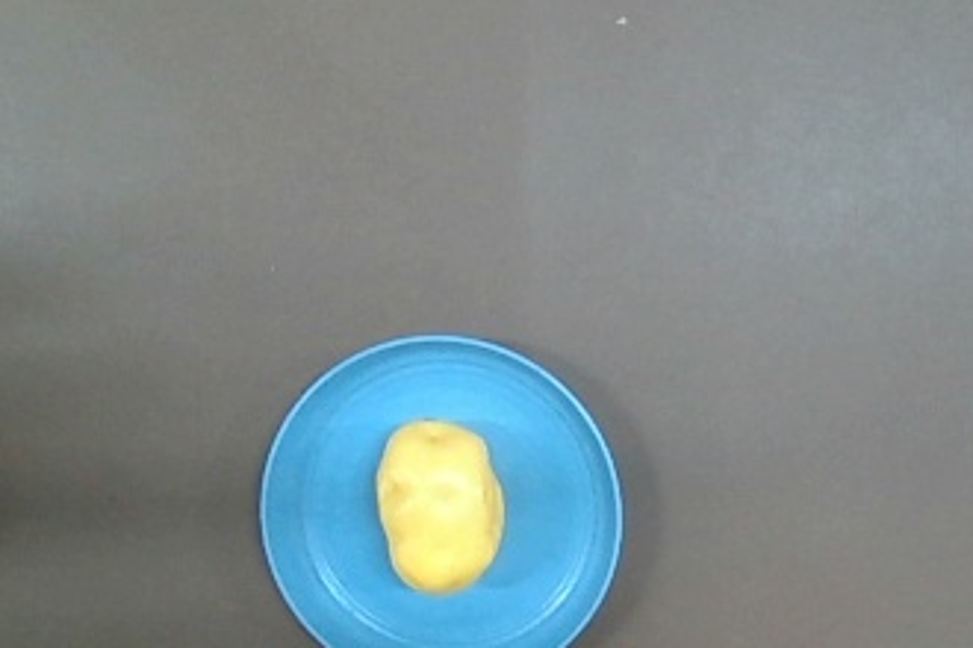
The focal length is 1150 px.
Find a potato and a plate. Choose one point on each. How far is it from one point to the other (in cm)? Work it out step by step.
Potato: pixel (443, 508), depth ≈ 57.9 cm
Plate: pixel (549, 590), depth ≈ 63.6 cm
Difference in the image plane ≈ 6.9 cm
Depth difference = 63.6 − 57.9 = 5.7 cm
Distance = √(difference in the image plane² + depth difference²) = √(6.9² + 5.7²) = 8.9 cm
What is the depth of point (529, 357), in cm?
62.8
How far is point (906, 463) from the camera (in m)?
0.632
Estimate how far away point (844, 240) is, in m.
0.615
